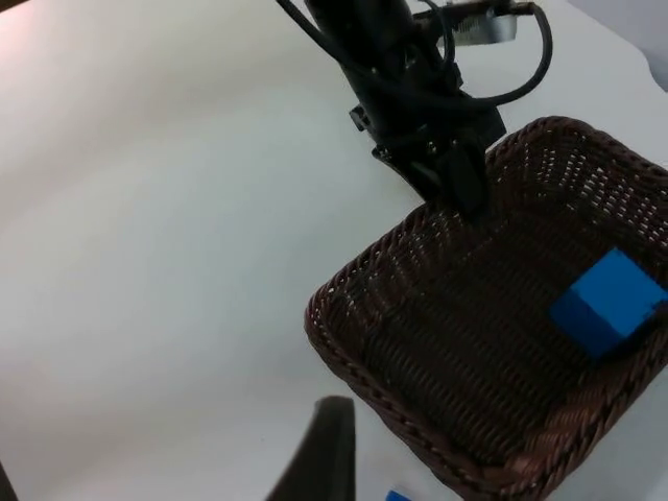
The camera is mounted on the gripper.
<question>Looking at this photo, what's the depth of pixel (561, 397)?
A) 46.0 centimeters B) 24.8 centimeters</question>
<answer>A</answer>
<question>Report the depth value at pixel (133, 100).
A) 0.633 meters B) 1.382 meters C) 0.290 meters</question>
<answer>A</answer>
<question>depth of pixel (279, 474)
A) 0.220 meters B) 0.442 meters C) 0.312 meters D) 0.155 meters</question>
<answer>B</answer>
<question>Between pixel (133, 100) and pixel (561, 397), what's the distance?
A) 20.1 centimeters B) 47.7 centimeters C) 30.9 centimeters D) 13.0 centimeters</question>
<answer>B</answer>
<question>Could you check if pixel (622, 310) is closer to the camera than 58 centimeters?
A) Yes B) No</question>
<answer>A</answer>
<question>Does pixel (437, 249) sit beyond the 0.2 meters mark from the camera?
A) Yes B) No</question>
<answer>A</answer>
